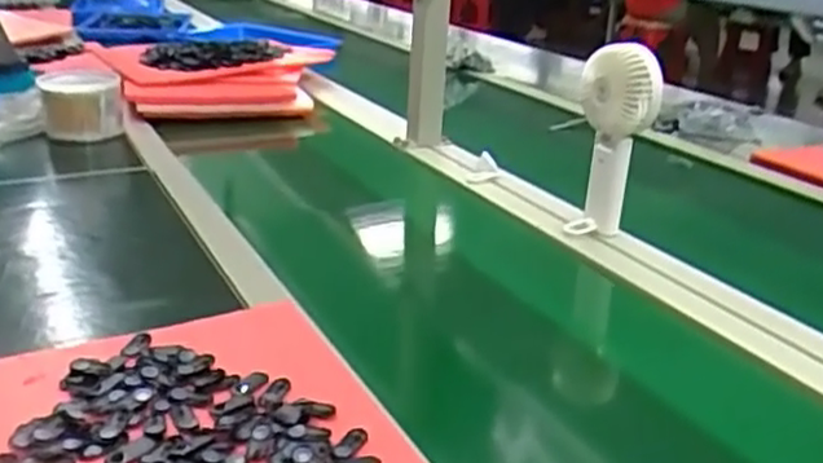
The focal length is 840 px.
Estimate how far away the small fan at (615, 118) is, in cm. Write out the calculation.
Edges: (627, 42), (604, 235)
True span ≈ 20.3 cm
Span in pixels = √((627 - 604)² + (235 - 42)²) = 194 px
Distance = focal length · true span / span in pixels = 840 · 20.3 / 194 = 87.9 cm
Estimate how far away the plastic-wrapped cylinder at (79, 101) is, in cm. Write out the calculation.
Edges: (41, 100), (124, 100)
True span ≈ 11.7 cm
Span in pixels = 124 - 41 = 83 px
Distance = focal length · true span / span in pixels = 840 · 11.7 / 83 = 118.4 cm
